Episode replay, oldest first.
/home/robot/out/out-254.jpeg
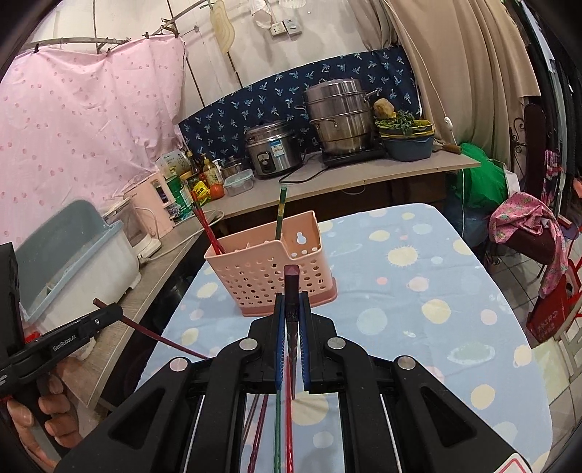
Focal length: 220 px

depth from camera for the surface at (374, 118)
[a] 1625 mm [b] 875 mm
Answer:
[b] 875 mm
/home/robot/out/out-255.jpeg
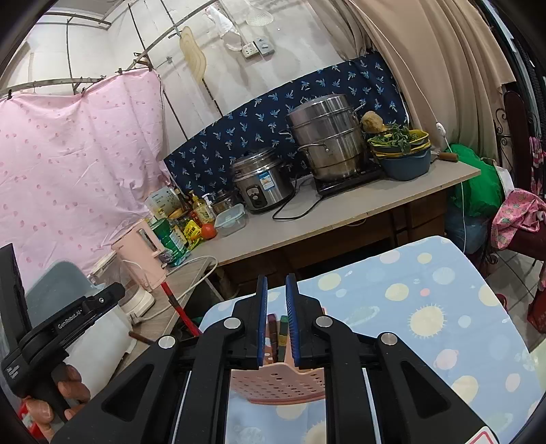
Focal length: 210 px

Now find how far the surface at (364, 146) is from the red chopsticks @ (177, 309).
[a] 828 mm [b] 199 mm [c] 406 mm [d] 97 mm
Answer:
[a] 828 mm
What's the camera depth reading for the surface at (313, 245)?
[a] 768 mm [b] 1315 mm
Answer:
[a] 768 mm
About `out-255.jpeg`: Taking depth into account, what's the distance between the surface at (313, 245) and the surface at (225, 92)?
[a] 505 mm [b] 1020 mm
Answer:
[b] 1020 mm
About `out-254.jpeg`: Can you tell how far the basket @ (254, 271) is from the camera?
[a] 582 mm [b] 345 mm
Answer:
[b] 345 mm
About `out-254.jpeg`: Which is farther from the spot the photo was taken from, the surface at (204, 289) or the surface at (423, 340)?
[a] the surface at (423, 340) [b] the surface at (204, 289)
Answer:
[b] the surface at (204, 289)
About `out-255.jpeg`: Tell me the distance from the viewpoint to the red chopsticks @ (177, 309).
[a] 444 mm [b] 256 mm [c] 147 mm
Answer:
[b] 256 mm
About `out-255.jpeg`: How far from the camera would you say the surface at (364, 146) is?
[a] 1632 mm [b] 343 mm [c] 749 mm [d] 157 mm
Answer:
[c] 749 mm
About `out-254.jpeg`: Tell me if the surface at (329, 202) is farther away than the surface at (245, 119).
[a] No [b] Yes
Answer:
[a] No
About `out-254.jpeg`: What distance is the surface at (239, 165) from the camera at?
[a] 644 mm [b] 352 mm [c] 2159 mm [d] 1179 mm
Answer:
[d] 1179 mm
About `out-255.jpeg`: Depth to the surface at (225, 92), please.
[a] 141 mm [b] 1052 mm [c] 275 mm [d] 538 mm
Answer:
[b] 1052 mm
